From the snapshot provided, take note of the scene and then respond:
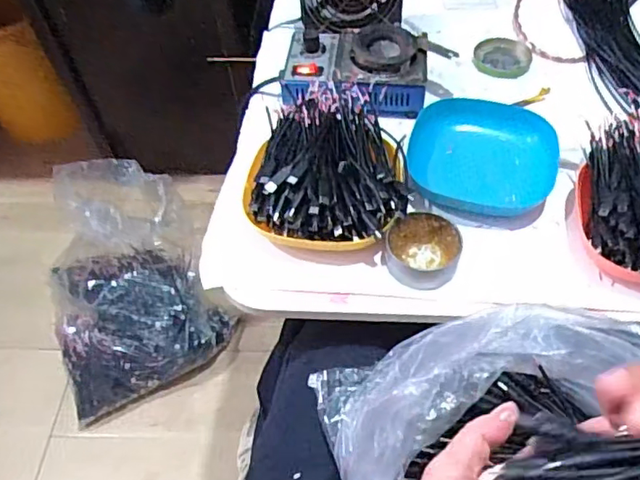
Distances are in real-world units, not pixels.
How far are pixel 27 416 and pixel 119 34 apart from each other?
69.4 centimetres

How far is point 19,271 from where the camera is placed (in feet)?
3.74

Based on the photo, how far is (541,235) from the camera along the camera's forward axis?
509 millimetres

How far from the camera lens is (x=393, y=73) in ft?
1.93

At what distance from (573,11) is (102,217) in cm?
70.9

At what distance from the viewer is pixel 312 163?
49.0cm

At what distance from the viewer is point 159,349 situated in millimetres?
955

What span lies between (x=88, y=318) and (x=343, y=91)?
2.114 ft

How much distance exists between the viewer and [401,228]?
0.50 m

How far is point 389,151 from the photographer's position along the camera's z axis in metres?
0.54

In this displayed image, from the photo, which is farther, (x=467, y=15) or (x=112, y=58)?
(x=112, y=58)

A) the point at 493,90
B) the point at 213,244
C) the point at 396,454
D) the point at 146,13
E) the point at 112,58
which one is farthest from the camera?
the point at 112,58

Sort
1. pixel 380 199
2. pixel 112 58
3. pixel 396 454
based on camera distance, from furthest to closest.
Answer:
1. pixel 112 58
2. pixel 380 199
3. pixel 396 454

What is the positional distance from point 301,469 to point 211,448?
1.736ft

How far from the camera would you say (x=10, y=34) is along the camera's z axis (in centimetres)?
123.1

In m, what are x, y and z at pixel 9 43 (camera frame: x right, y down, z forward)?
(-0.646, -0.410, 1.244)

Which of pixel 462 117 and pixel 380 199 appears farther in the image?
pixel 462 117

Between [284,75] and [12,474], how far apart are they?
88.8 cm

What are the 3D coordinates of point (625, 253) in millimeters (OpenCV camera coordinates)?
(241, 11, 440)

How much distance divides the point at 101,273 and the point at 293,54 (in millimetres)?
604

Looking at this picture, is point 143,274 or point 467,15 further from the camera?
point 143,274

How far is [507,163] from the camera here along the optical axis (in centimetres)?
54.8

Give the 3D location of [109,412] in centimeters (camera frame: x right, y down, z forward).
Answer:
(-34.4, 28.3, 96.8)
